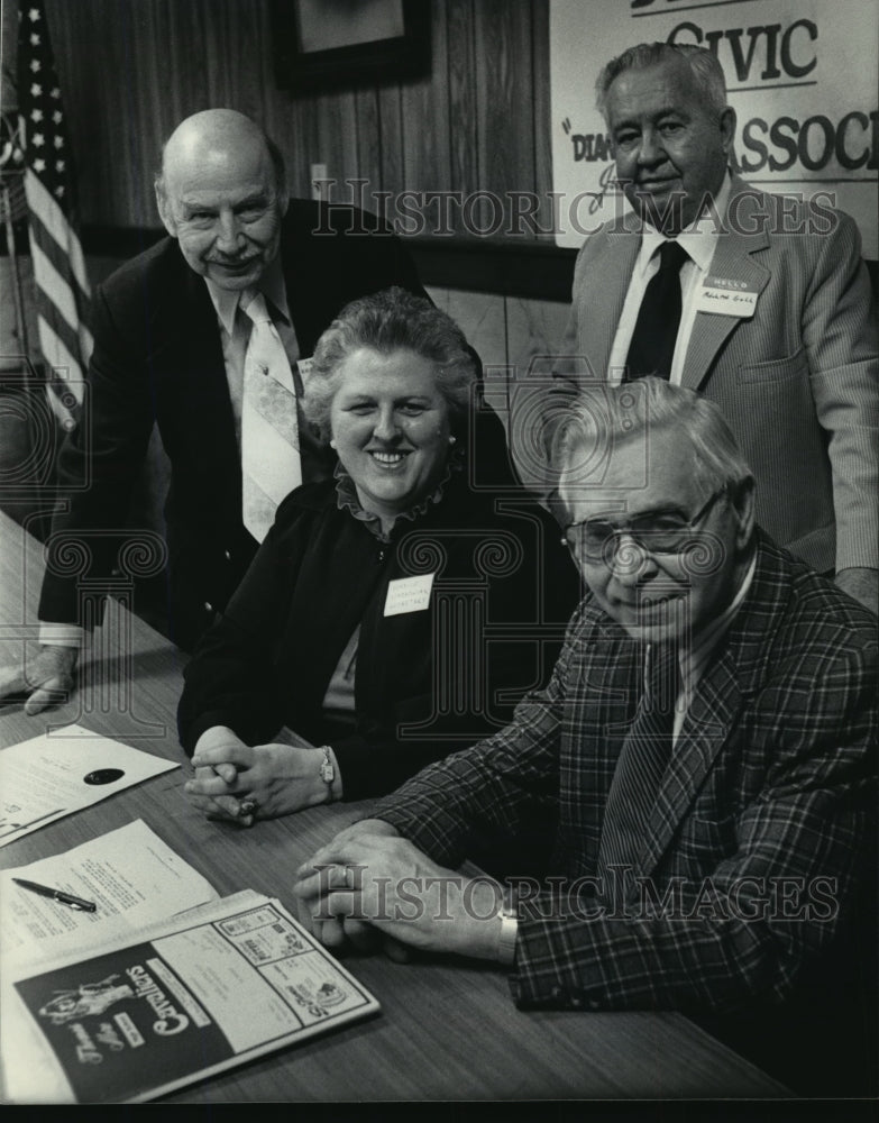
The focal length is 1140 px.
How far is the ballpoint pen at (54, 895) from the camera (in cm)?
157.2
